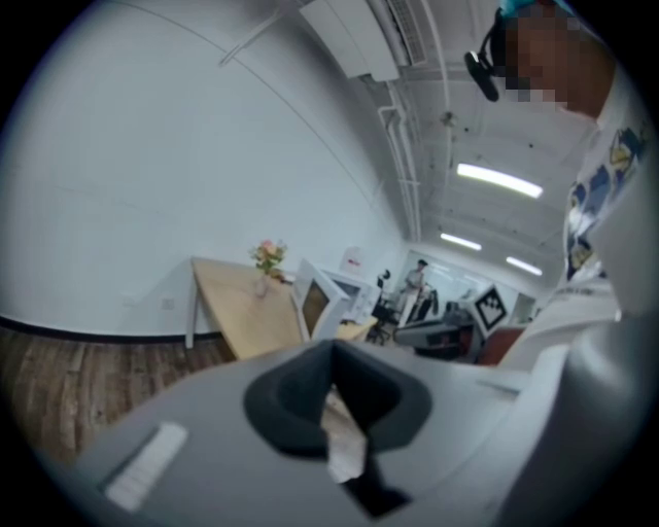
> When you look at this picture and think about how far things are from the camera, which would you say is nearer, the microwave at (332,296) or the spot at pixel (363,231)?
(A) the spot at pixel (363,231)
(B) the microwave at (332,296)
(B)
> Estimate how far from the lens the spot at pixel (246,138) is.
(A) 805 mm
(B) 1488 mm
(A)
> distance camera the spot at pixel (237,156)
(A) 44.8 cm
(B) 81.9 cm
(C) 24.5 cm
(B)
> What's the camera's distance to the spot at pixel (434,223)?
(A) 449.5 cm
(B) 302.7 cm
(A)
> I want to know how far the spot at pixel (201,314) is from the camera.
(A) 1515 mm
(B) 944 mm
(B)
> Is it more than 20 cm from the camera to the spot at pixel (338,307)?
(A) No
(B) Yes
(B)
